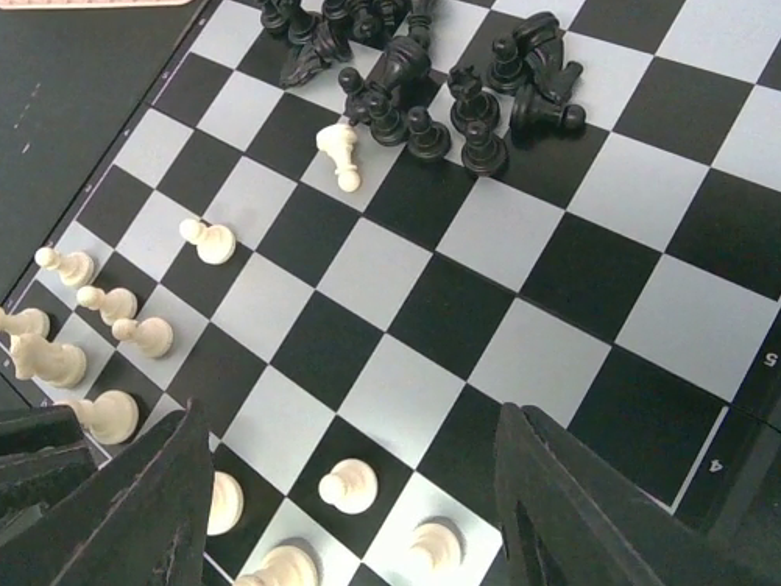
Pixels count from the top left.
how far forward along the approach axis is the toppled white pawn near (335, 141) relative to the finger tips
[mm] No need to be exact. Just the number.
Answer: 146
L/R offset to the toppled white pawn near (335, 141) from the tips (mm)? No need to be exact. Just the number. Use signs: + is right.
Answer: -5
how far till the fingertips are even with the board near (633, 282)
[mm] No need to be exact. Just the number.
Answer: 88
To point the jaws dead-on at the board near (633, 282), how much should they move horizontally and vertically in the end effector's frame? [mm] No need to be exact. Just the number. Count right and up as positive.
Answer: [86, -23]
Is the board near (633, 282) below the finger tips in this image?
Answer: no
